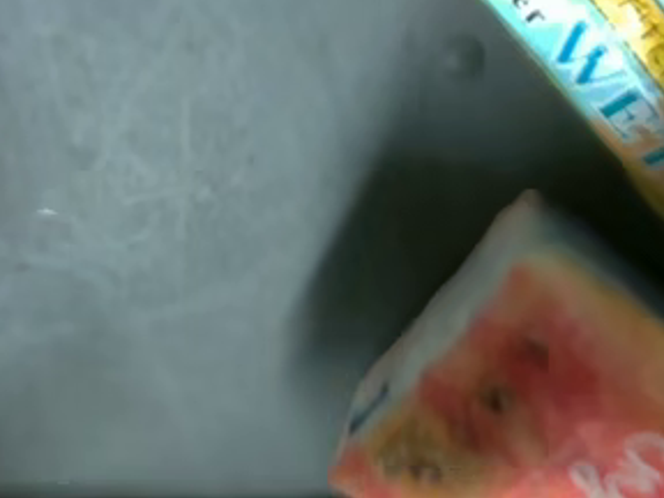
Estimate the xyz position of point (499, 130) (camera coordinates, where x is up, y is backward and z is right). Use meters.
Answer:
(0.018, -0.116, 0.026)

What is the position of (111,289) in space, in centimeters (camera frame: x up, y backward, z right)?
(-0.7, -13.3, -3.7)

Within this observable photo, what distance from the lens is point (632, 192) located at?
0.383ft

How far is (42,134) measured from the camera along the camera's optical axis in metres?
0.124

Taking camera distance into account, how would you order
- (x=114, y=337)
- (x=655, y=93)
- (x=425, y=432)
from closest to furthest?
(x=655, y=93)
(x=425, y=432)
(x=114, y=337)

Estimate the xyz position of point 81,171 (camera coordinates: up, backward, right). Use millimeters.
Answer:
(12, -126, -40)

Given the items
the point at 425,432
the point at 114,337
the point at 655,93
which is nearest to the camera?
the point at 655,93

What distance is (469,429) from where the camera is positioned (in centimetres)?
10.6

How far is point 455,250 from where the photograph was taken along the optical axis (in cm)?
12.3

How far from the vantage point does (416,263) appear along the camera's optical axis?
4.90 inches

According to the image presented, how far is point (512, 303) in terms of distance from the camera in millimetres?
99

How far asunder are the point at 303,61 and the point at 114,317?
0.182ft

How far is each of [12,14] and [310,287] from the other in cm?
6.1

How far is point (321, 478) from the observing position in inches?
5.56

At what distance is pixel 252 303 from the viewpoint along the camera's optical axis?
0.429 feet

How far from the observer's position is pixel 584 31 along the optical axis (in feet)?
0.286

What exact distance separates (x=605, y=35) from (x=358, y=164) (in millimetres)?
45

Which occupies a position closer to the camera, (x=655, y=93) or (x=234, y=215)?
(x=655, y=93)

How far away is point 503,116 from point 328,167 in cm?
2.9

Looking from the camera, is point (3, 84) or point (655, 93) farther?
point (3, 84)

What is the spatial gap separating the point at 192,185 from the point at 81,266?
0.025m
